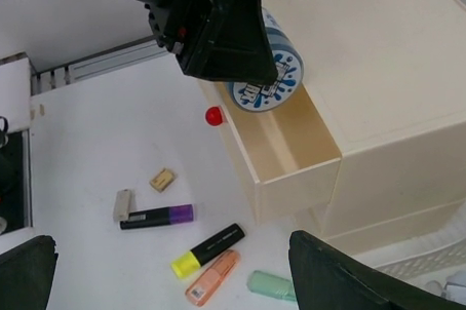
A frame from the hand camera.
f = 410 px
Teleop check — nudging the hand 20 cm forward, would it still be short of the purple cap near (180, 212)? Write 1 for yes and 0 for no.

1

